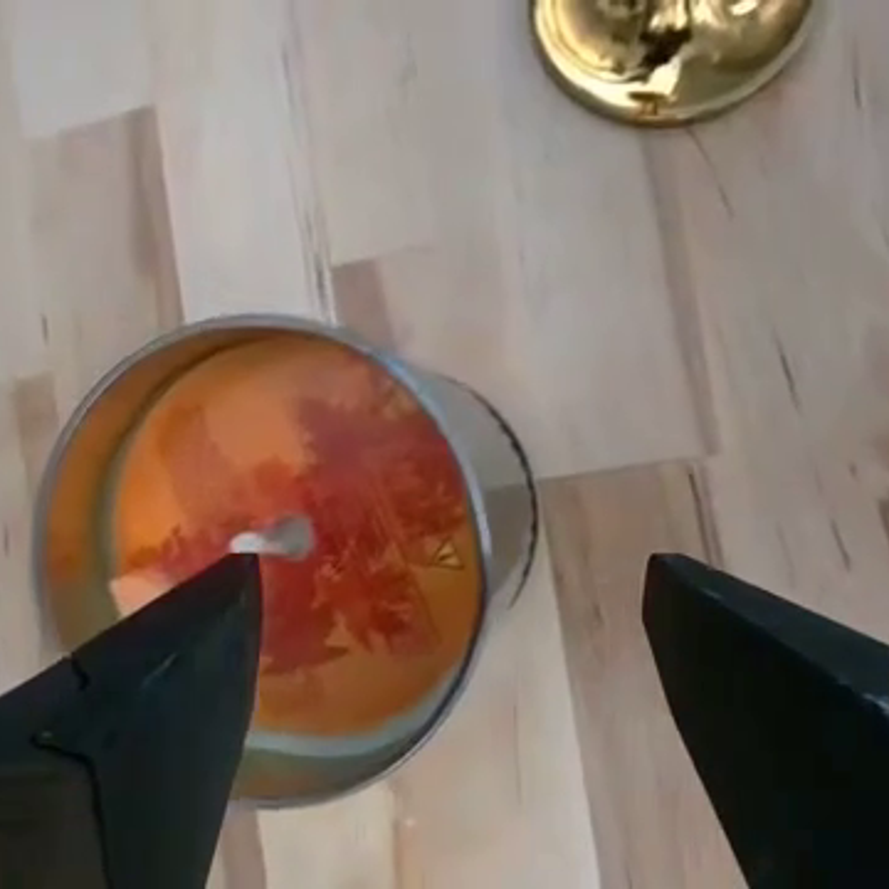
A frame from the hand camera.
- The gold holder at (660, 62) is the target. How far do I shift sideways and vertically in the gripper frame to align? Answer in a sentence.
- It's 5.1 cm to the right and 7.4 cm up in the gripper's frame.
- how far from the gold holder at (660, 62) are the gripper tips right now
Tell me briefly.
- 14.0 cm.
